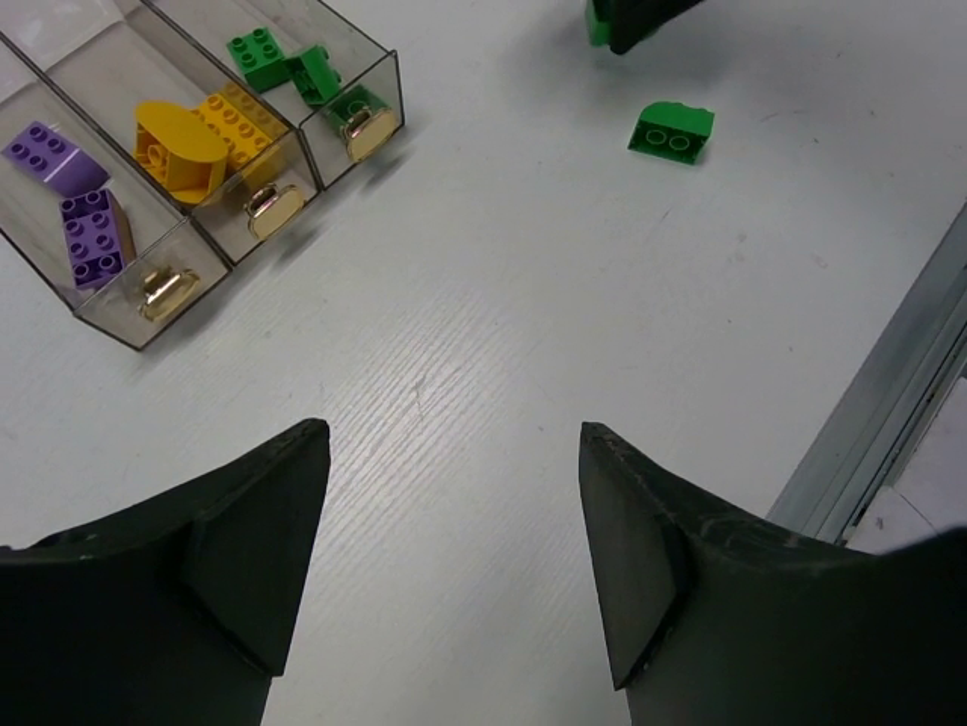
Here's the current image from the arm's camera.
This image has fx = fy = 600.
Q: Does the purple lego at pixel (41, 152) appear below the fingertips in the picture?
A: no
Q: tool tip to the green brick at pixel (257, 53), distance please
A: 38.2 centimetres
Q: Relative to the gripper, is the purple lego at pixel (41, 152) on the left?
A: yes
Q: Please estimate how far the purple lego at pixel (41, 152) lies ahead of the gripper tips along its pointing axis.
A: 27.0 centimetres
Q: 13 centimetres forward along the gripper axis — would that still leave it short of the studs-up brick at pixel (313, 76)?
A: yes
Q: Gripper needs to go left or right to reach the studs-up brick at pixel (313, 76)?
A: left
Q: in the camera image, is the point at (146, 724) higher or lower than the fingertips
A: lower
